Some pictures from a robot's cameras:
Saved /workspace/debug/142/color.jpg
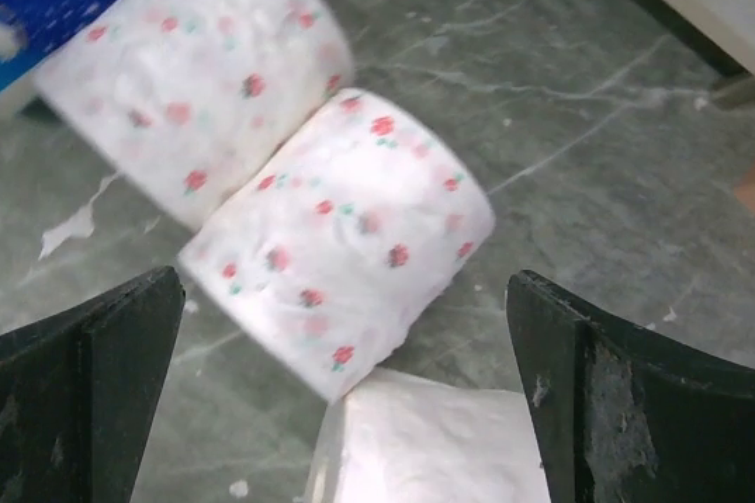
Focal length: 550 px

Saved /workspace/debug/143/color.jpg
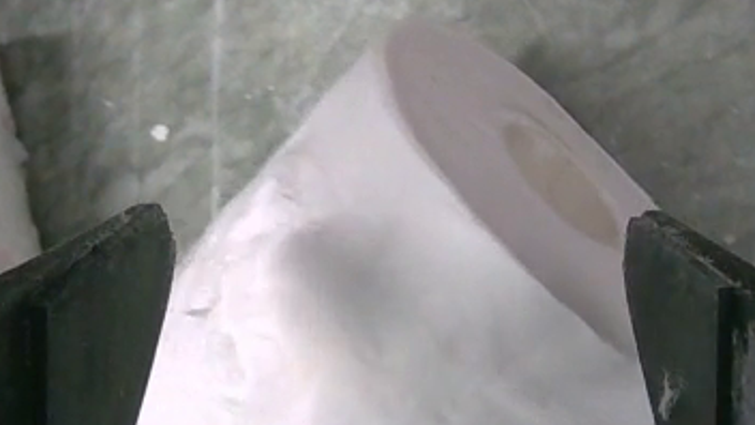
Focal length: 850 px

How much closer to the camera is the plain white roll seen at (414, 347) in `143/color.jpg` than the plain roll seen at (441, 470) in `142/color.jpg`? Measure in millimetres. 69
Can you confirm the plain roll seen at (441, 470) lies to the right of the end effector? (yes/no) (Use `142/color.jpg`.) yes
